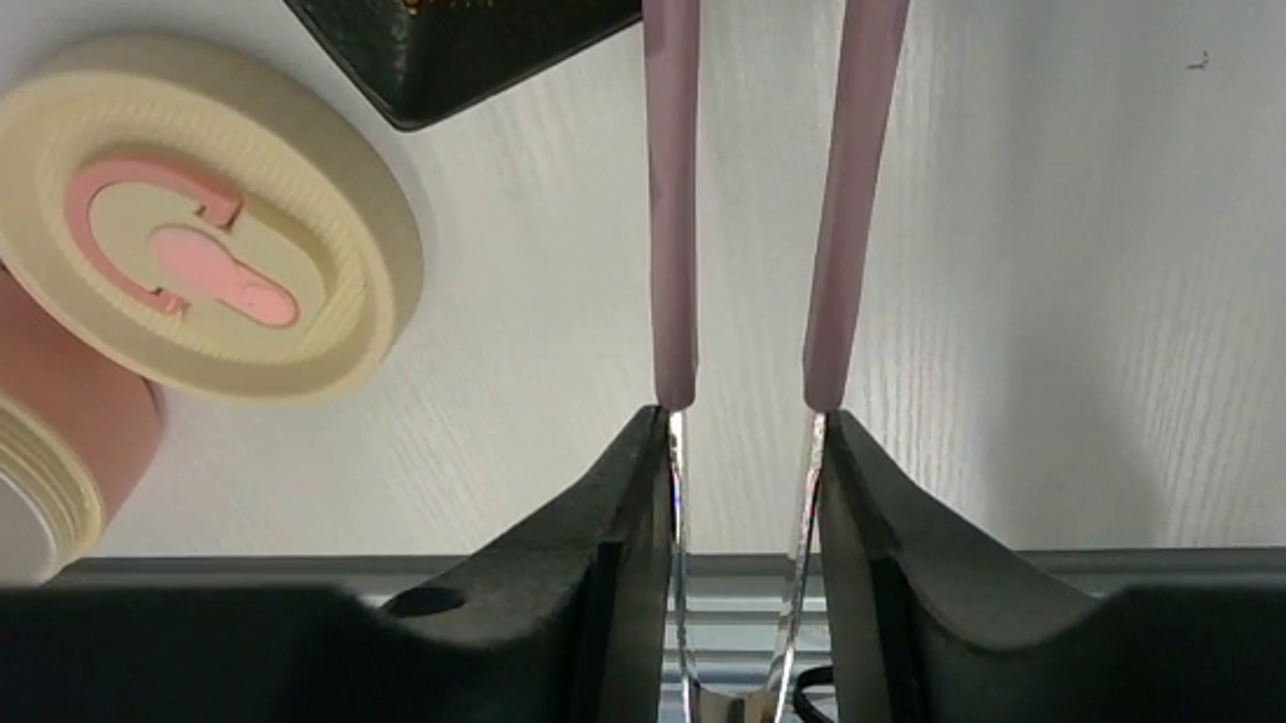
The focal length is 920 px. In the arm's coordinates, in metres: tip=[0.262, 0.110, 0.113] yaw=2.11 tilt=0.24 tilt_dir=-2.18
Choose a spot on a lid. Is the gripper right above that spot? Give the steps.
Lid: at (204, 222)
Spot straight below the gripper: (790, 129)
Gap right in the picture ≈ -0.157 m
Gap up in the picture ≈ -0.024 m
Picture right, in the arm's axes = (cos(yaw), sin(yaw)) = (cos(2.11), sin(2.11)) = (-0.513, 0.858)
Picture up, in the arm's axes = (-sin(yaw), cos(yaw)) = (-0.858, -0.513)
Move = gap right * picture right + gap up * picture up = -0.157 * (-0.513, 0.858) + (-0.024) * (-0.858, -0.513) = (0.101, -0.122) m
Target = tip + move = (0.262, 0.110) + (0.101, -0.122) = (0.363, -0.012) m
Length of the move = sqrt(0.101^2 + (-0.122)^2) = 0.158 m
Lined up (within 0.02 m)? 0.158 >= 0.02, so no
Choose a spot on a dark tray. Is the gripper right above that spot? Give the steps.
Dark tray: at (432, 33)
Spot straight below the gripper: (790, 129)
Gap right in the picture ≈ -0.079 m
Gap up in the picture ≈ 0.031 m
Picture right, in the arm's axes = (cos(yaw), sin(yaw)) = (cos(2.11), sin(2.11)) = (-0.513, 0.858)
Picture up, in the arm's axes = (-sin(yaw), cos(yaw)) = (-0.858, -0.513)
Move = gap right * picture right + gap up * picture up = -0.079 * (-0.513, 0.858) + 0.031 * (-0.858, -0.513) = (0.014, -0.084) m
Target = tip + move = (0.262, 0.110) + (0.014, -0.084) = (0.276, 0.026) m
Length of the move = sqrt(0.014^2 + (-0.084)^2) = 0.085 m
Lined up (within 0.02 m)? 0.085 >= 0.02, so no
